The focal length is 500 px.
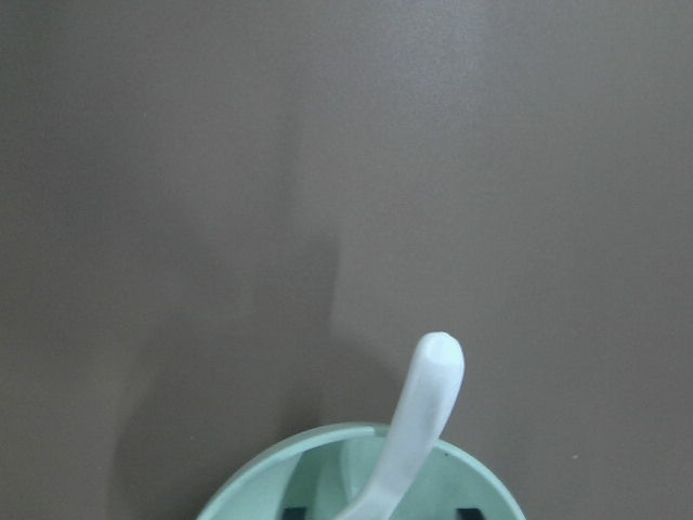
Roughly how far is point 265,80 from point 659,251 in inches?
8.55

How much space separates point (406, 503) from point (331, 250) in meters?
0.111

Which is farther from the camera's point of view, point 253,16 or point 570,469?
point 570,469

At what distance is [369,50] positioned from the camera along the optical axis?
0.749ft

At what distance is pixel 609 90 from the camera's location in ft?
0.846

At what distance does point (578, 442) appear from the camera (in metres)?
0.250

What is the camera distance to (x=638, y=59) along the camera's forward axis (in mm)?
262

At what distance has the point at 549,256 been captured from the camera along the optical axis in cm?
24.8

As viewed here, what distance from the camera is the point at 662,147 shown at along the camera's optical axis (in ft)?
0.870

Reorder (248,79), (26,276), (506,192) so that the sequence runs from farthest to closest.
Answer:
(506,192) > (248,79) > (26,276)

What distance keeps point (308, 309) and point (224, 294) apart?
0.036 m

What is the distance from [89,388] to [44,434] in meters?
0.024

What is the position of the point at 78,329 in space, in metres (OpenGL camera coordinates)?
(-0.106, -0.026, -0.199)

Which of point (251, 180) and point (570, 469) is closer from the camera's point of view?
point (251, 180)

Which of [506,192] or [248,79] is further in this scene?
[506,192]

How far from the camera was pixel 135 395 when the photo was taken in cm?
20.3

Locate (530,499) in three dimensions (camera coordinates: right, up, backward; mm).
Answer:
(89, -115, -243)

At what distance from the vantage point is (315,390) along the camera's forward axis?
0.722 ft

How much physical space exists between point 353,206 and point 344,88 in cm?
5.3

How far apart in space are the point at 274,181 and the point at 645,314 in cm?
20.1

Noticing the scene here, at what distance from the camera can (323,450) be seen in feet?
0.660

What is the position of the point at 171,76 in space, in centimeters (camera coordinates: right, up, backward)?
(-7.3, 7.7, -20.8)

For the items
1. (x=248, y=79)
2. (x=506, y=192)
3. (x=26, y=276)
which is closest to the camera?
(x=26, y=276)
